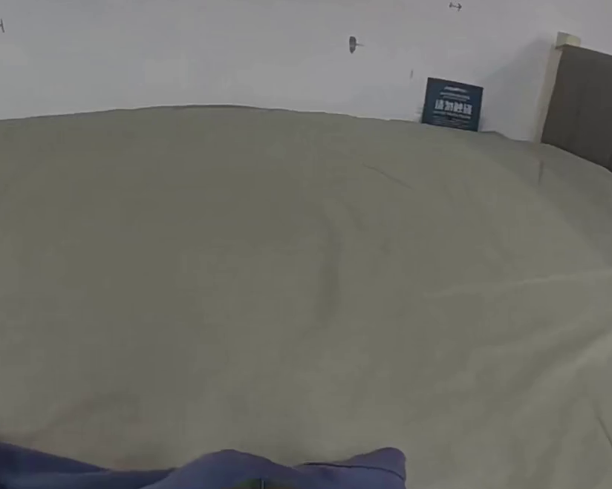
Which one is less deep in the scene, pixel [74, 171] or pixel [267, 360]? Tell me briefly.
Pixel [267, 360] is in front.
Find how much deeper pixel [149, 36] is than pixel [174, 212] in this image. Tell me briefly.
Just about 507 millimetres.
Looking at this photo, what's the depth of pixel [40, 466]? Tell me briefly.
Depth: 173 millimetres.
From the camera's point of view, which is nearer: pixel [565, 444] or pixel [297, 225]? Tell me briefly.
Pretty sure it's pixel [565, 444].
How far is pixel [40, 466] to pixel [74, 171]? Tell me briefly.
approx 494 millimetres
